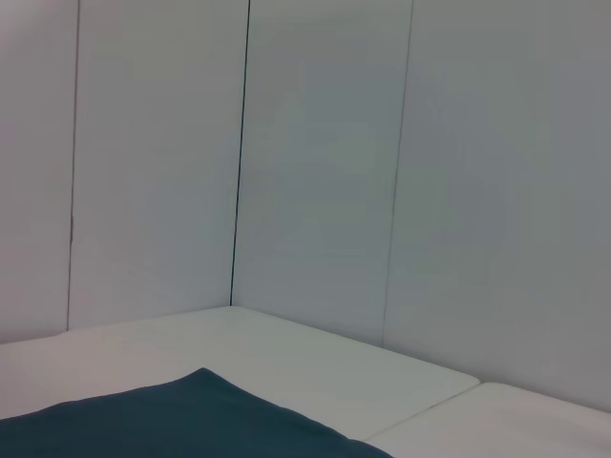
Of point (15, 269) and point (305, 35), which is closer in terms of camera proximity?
point (15, 269)

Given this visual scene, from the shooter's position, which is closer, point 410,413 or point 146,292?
point 410,413

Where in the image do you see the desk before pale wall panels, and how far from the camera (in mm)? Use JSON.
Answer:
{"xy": [304, 370], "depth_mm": 871}

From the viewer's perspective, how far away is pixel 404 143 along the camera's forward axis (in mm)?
1018

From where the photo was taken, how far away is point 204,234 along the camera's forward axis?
3.926 ft

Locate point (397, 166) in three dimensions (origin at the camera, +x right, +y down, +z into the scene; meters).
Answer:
(0.173, -0.116, 1.025)

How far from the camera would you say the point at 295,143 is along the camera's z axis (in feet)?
3.84

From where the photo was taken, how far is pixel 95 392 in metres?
0.73

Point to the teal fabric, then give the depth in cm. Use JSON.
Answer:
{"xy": [182, 420], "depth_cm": 65.9}

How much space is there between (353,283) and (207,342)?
288 mm

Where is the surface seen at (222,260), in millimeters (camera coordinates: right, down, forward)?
(-163, 61, 1242)

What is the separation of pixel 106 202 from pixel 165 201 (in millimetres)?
126

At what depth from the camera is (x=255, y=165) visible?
123.2 cm

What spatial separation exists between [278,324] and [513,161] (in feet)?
1.72

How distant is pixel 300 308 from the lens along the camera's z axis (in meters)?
1.16

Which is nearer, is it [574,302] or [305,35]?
[574,302]

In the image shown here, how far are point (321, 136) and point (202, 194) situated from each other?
26.8 centimetres

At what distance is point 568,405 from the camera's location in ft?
2.67

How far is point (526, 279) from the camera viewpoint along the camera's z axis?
0.88 metres
